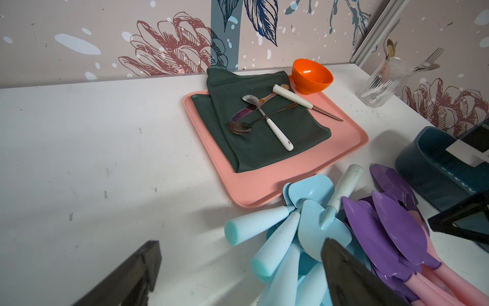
Q1. Left or right: which direction should I push the purple shovel located at x=405, y=231 to close its gap with the photo's centre line?
A1. Left.

Q2. Which side edge of the image is the dark blue oblong storage box located at x=440, y=176 close to, left or right?
A2. Right.

Q3. Which way, right or left, should you tell someone standing behind the camera and facing the same way to turn so the purple shovel located at x=405, y=231 is straight ahead?
A3. Right.

